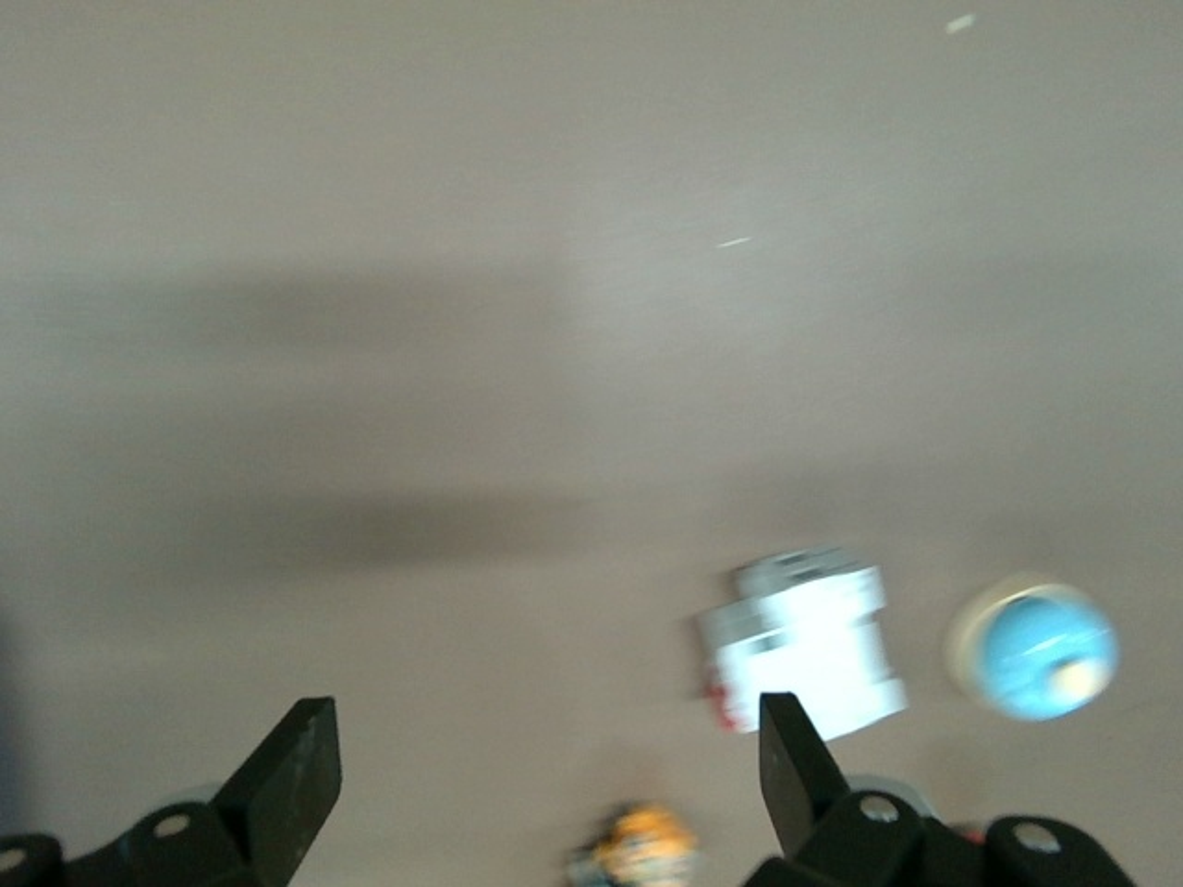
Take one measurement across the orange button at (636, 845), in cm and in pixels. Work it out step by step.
Actual size ≈ 5.8 cm
Opposite edges: (581, 845), (695, 845)
Apparent size = 695 - 581 = 114 px
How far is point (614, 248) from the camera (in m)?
0.297
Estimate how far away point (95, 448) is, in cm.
29.1
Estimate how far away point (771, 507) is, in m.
0.328
